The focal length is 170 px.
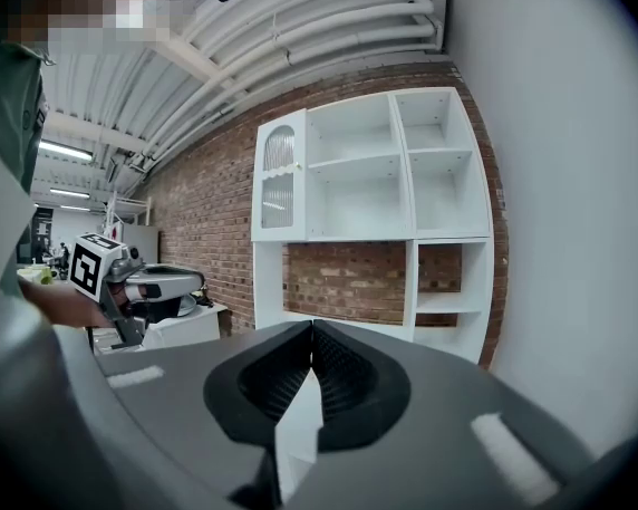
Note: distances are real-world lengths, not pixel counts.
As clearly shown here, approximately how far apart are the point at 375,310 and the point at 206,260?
58.93 inches

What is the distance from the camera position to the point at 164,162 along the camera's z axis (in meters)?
1.909

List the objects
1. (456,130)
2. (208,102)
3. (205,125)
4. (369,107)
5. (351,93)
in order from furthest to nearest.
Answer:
1. (205,125)
2. (208,102)
3. (351,93)
4. (369,107)
5. (456,130)

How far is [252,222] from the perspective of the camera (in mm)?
790

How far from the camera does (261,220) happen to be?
2.527 ft

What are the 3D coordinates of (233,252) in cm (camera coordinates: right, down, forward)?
(-69.4, -1.0, 129.1)

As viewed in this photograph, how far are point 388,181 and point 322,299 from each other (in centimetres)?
76.7

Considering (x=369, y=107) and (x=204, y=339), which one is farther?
(x=204, y=339)

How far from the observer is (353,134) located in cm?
82.1

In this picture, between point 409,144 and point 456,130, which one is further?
point 409,144

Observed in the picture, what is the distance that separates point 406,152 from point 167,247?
2.679m

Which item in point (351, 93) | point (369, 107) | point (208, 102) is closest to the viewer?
point (369, 107)

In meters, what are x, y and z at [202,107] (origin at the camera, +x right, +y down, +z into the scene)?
(-1.136, -1.407, 1.077)

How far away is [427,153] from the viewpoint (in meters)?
0.512

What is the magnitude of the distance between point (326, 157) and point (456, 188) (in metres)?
0.705

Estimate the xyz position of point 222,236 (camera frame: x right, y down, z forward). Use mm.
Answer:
(-837, -153, 1340)

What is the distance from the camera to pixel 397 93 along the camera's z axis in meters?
0.510

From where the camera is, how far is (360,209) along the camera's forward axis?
847mm

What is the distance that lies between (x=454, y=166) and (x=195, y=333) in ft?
6.032

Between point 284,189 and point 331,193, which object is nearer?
point 284,189

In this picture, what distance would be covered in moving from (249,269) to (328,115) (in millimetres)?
1139

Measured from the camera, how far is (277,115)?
1090 mm

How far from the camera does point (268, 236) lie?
0.755 m
